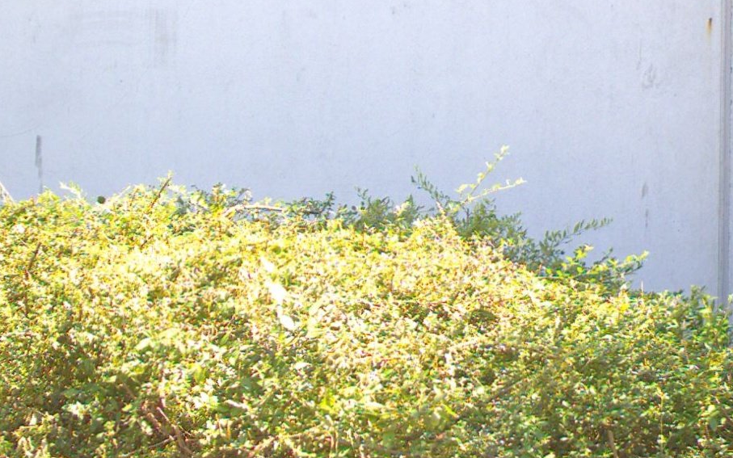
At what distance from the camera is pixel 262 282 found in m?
5.44

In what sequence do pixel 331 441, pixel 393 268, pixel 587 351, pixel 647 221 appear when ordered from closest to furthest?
pixel 331 441 → pixel 587 351 → pixel 393 268 → pixel 647 221

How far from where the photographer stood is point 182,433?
17.5ft

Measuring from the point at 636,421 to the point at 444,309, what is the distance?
1.57ft

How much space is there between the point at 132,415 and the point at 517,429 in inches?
29.2

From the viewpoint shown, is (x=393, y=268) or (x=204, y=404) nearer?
(x=204, y=404)

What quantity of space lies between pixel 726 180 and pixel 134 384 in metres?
2.63

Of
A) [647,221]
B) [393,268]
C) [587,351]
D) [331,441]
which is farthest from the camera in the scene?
[647,221]

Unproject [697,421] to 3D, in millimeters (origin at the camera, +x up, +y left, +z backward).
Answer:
(-364, -629, -5262)

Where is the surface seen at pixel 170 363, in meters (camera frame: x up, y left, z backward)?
(-0.25, 0.37, -5.22)

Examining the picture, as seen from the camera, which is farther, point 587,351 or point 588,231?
point 588,231

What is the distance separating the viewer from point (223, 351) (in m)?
5.24

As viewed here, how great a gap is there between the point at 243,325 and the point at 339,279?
1.04 feet

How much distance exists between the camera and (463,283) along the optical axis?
18.4 ft

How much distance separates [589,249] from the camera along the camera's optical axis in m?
6.36

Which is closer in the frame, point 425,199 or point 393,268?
point 393,268

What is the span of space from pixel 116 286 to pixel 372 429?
0.83m

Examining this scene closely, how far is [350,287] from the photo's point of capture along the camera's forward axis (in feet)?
18.2

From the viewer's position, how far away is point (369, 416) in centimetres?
510

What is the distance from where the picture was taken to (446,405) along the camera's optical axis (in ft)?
16.4

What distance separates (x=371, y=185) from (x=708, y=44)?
1178 mm

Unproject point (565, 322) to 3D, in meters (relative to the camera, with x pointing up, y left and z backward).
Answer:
(-0.19, -0.41, -5.74)

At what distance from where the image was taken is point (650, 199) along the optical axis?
752cm
